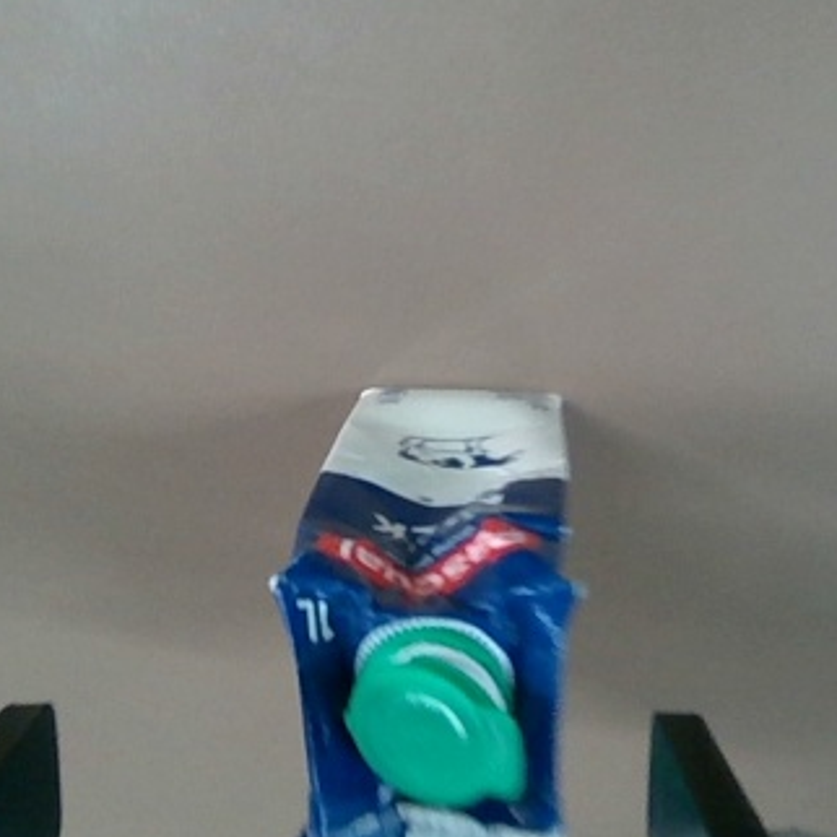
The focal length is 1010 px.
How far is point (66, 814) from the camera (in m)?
0.426
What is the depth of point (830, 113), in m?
0.348
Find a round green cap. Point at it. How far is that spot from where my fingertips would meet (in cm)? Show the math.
Where the fingertips would meet: at (364, 736), depth ≈ 16.4 cm
Round green cap: at (432, 723), depth ≈ 18.5 cm
Forward = object depth − fingertip depth = 18.5 − 16.4 = 2.1 cm
Right of the fingertips ≈ 1.1 cm
Down from the fingertips ≈ 0.5 cm
Total distance = √(forward² + right² + down²) = √(2.1² + 1.1² + 0.5²) = 2.4 cm
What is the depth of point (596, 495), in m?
0.380
